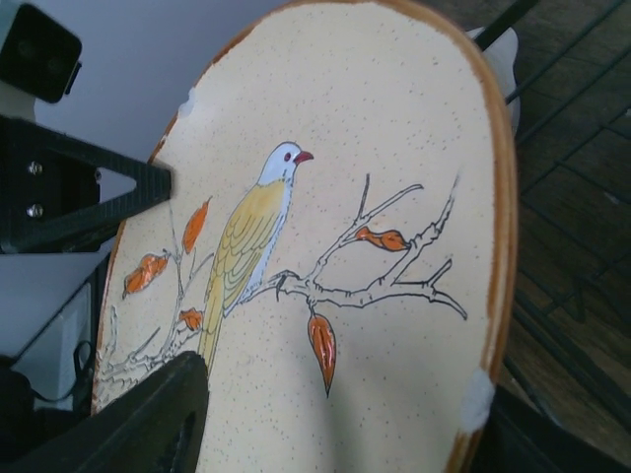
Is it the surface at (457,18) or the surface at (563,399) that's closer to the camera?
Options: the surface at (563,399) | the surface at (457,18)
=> the surface at (563,399)
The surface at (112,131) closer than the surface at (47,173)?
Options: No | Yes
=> No
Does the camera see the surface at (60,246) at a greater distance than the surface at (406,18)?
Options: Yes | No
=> Yes
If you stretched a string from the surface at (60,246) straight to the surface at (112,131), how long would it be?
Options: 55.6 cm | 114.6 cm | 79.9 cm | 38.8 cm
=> 38.8 cm
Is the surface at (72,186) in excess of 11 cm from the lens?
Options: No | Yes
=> Yes
